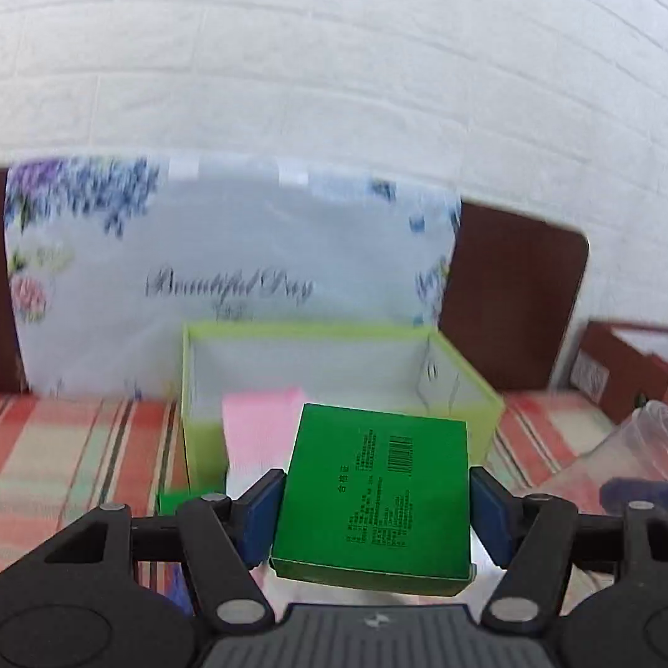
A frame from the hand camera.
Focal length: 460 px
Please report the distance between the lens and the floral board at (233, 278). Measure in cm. approx. 44.4 centimetres
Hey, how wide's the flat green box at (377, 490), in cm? approx. 5.4 centimetres
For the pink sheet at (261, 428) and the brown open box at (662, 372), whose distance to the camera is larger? the brown open box
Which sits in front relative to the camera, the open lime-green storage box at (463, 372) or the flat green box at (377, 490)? the flat green box
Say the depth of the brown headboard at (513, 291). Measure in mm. approx. 559 millimetres
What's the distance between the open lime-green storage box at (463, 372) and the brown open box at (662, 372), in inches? approx. 10.9 inches
